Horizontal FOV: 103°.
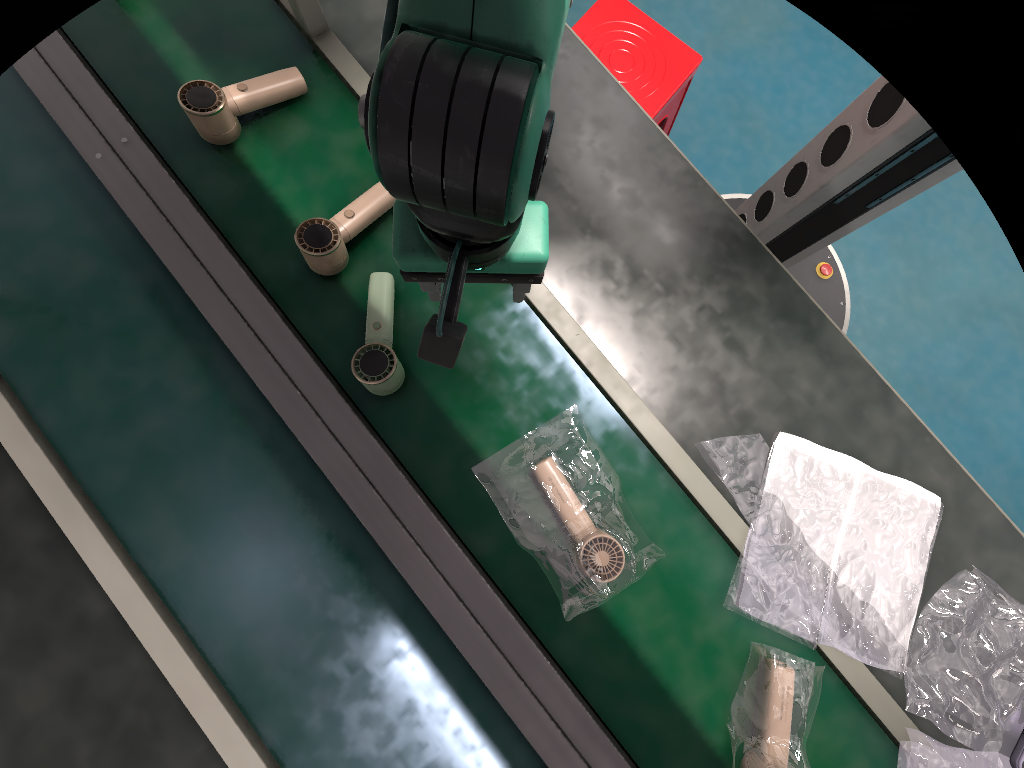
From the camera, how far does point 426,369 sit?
54.2 centimetres

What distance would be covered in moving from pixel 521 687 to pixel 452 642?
0.096 metres

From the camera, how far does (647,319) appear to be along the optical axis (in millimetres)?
568

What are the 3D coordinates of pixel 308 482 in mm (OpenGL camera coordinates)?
(-255, -124, -515)

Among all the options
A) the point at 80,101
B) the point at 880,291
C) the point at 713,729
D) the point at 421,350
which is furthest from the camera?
the point at 880,291

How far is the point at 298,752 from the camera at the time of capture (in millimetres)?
475

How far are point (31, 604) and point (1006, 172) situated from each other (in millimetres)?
788

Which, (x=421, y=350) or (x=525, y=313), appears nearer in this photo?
(x=421, y=350)

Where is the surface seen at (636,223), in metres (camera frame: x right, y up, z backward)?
(0.178, 0.229, -0.586)

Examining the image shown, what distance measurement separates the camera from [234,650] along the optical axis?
485 mm

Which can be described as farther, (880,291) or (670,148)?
(880,291)

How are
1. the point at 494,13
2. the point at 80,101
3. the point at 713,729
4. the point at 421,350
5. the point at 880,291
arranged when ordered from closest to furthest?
the point at 494,13 < the point at 421,350 < the point at 713,729 < the point at 80,101 < the point at 880,291

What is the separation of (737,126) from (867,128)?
973mm

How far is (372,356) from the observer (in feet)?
1.599

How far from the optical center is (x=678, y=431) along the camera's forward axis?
1.804 feet

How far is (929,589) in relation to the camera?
54.1cm

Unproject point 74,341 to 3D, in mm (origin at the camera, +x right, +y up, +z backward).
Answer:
(-556, 54, -521)

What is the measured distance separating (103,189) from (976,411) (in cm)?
229.6

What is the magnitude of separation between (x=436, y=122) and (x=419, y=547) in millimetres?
460

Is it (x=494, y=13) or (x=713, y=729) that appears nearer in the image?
(x=494, y=13)

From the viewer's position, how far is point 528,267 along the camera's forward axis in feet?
0.986

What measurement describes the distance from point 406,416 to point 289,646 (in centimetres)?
30.3

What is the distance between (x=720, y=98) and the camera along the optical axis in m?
1.483
